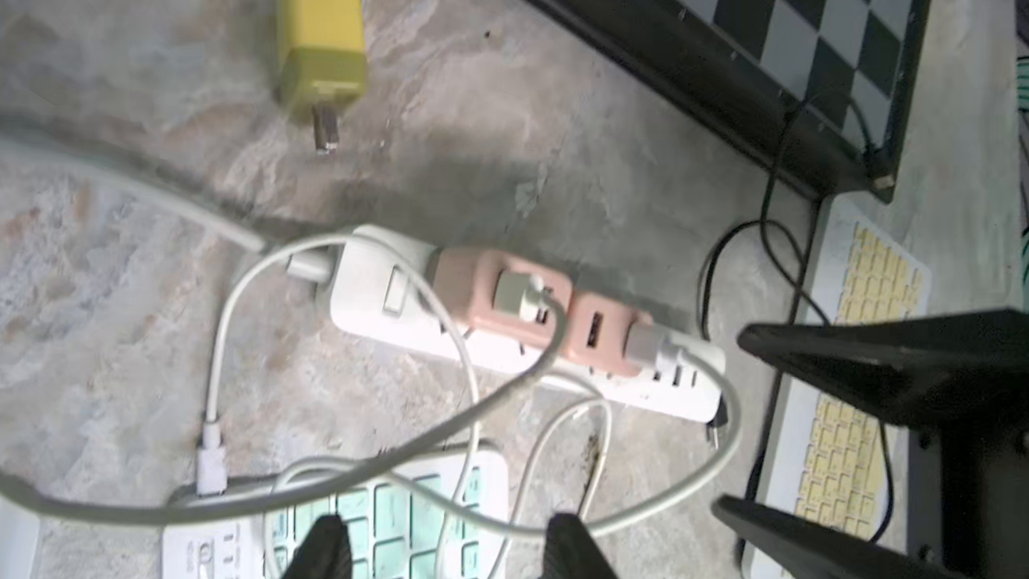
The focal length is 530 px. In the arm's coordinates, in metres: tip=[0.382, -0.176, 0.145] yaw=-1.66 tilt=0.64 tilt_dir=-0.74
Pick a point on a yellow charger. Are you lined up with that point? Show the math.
Yellow charger: at (321, 23)
Going straight down, the gripper lands at: (309, 380)
Gap right in the image: about -0.004 m
Gap up in the image: about 0.124 m
Image right, in the arm's axes = (cos(yaw), sin(yaw)) = (cos(-1.66), sin(-1.66)) = (-0.089, -0.996)
Image up, in the arm's axes = (-sin(yaw), cos(yaw)) = (0.996, -0.089)
Move = gap right * image right + gap up * image up = -0.004 * (-0.089, -0.996) + 0.124 * (0.996, -0.089) = (0.124, -0.007) m
Goal = tip + move = (0.382, -0.176) + (0.124, -0.007) = (0.506, -0.183) m
Length of the move = sqrt(0.124^2 + (-0.007)^2) = 0.124 m
Lined up (within 0.02 m)? 0.124 >= 0.02, so no
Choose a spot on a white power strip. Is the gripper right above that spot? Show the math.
White power strip: at (372, 300)
Going straight down, the gripper lands at: (309, 380)
Gap right in the image: about 0.022 m
Gap up in the image: about 0.031 m
Image right, in the arm's axes = (cos(yaw), sin(yaw)) = (cos(-1.66), sin(-1.66)) = (-0.089, -0.996)
Image up, in the arm's axes = (-sin(yaw), cos(yaw)) = (0.996, -0.089)
Move = gap right * image right + gap up * image up = 0.022 * (-0.089, -0.996) + 0.031 * (0.996, -0.089) = (0.029, -0.025) m
Goal = tip + move = (0.382, -0.176) + (0.029, -0.025) = (0.411, -0.201) m
Length of the move = sqrt(0.029^2 + (-0.025)^2) = 0.038 m
Lined up (within 0.02 m)? 0.038 >= 0.02, so no
